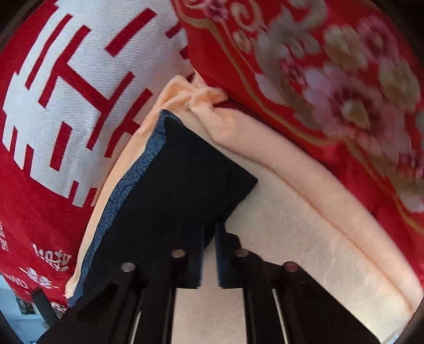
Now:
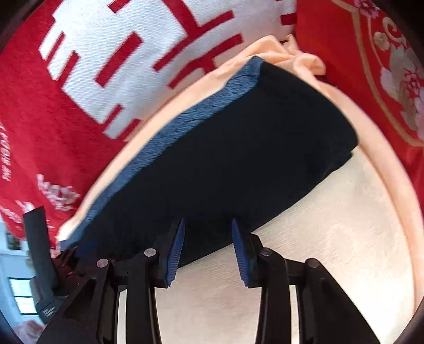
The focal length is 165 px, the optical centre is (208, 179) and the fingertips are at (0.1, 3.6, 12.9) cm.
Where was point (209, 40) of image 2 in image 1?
[121, 107]
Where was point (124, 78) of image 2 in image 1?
[70, 160]
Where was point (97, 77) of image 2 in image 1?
[51, 164]
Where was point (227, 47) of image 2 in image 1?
[141, 105]
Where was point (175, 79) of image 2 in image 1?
[107, 150]
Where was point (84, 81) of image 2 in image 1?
[42, 168]
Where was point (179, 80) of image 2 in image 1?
[112, 149]
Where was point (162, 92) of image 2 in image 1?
[102, 163]
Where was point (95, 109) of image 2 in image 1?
[59, 188]
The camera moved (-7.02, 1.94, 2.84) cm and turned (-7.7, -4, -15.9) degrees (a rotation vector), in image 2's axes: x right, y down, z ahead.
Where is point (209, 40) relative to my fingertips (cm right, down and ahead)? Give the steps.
Same point in image 1: (121, 107)
Lens distortion: too large to triangulate
Depth ≈ 14.5 cm
Right of the camera ≈ 0.1 cm
Down from the camera ≈ -16.8 cm
Offset = (right, down, depth) - fingertips = (0.1, -16.8, 14.5) - (0.1, 3.6, 12.9) = (0.0, -20.4, 1.6) cm
Between the fingers? no
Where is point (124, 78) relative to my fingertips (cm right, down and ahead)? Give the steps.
Same point in image 1: (70, 160)
Lens distortion: too large to triangulate
Depth ≈ 15.4 cm
Right of the camera ≈ -10.3 cm
Down from the camera ≈ -12.5 cm
Offset = (right, down, depth) - fingertips = (-10.3, -12.5, 15.4) - (0.1, 3.6, 12.9) = (-10.4, -16.1, 2.5) cm
Between the fingers? no
